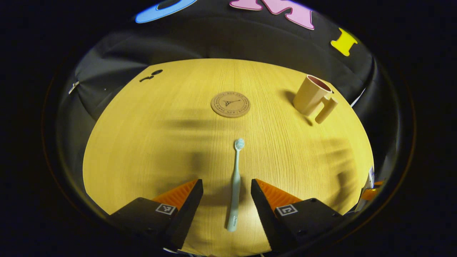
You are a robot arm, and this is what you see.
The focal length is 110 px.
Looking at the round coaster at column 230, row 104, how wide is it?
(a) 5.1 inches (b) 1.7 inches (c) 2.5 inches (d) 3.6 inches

(d) 3.6 inches

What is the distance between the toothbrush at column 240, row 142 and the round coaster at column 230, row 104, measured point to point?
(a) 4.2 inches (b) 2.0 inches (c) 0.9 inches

(a) 4.2 inches

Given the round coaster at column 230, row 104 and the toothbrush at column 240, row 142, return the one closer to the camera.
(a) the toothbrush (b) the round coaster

(a) the toothbrush

